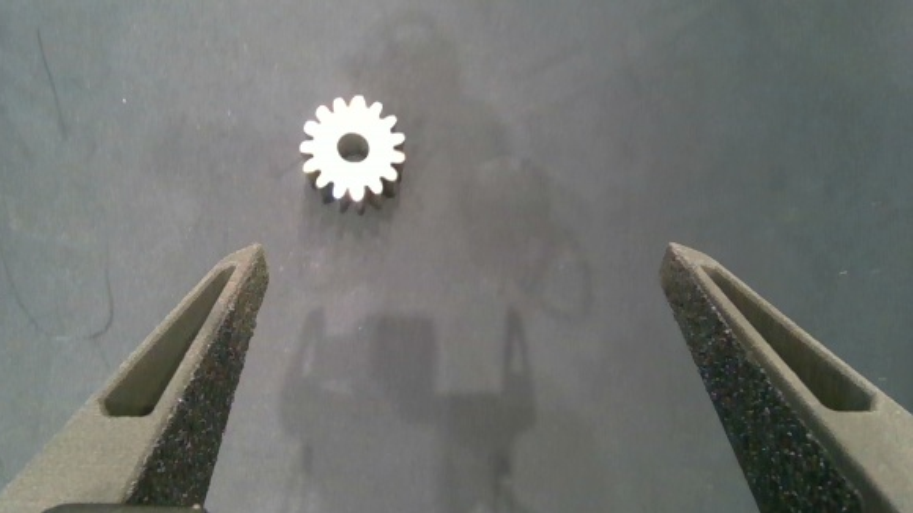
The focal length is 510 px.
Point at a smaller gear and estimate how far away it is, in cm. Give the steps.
Location: (354, 155)
Edges: (299, 149), (399, 149)
Apparent size = 399 - 299 = 100 px
True size ~ 4.8 cm
Distance from the camera = focal length * true size / apparent size = 510 * 4.8 / 100 = 24.5 cm
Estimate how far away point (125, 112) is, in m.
0.27
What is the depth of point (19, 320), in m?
0.25
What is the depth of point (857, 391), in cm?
8.0
